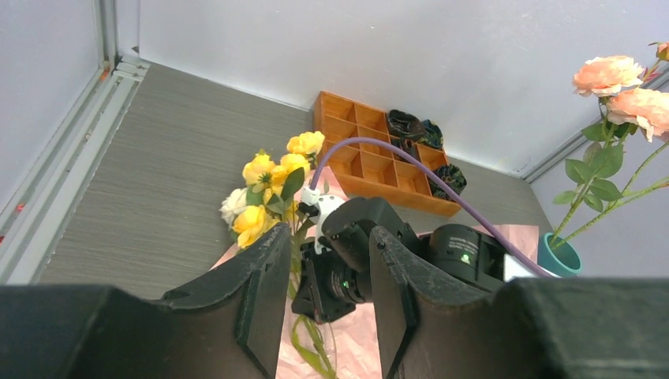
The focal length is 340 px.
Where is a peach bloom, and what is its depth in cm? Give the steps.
Pixel: (607, 74)
Edges: (606, 57), (608, 95)
Span in the image = √((608 − 606)² + (95 − 57)²) = 38 px
True span ≈ 5.3 cm
Depth = focal length × true span / span in the image = 340 × 5.3 / 38 = 47.4 cm
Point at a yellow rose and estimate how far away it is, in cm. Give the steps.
Pixel: (305, 145)
Edges: (289, 141), (322, 144)
Span in the image = √((322 − 289)² + (144 − 141)²) = 33 px
True span ≈ 5.4 cm
Depth = focal length × true span / span in the image = 340 × 5.4 / 33 = 55.6 cm
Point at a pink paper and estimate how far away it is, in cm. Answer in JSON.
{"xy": [354, 329], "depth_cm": 53.1}
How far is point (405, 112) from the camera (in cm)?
87.8
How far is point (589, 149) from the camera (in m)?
0.502
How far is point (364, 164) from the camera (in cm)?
76.0
